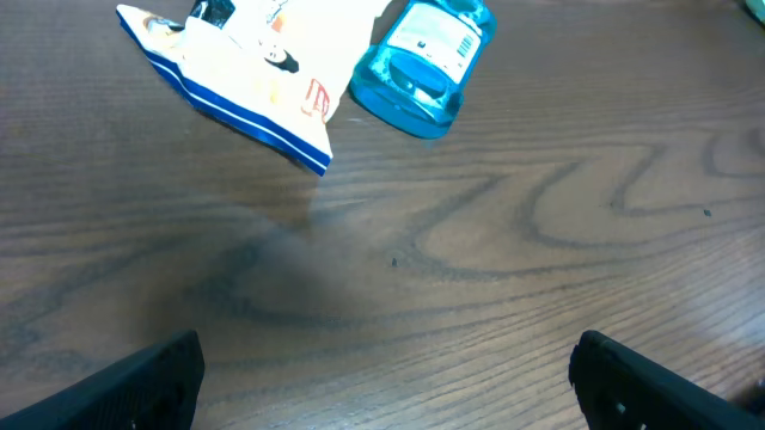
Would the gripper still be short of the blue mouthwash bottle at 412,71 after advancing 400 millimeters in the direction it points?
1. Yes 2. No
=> 2. No
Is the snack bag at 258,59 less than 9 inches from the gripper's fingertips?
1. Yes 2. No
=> 1. Yes
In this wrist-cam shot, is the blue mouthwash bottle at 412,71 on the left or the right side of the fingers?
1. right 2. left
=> 1. right
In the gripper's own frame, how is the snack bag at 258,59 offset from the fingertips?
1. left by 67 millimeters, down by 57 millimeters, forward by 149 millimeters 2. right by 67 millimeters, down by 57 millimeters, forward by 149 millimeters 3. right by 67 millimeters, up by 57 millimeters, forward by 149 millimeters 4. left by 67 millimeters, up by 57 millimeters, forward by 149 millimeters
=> 4. left by 67 millimeters, up by 57 millimeters, forward by 149 millimeters
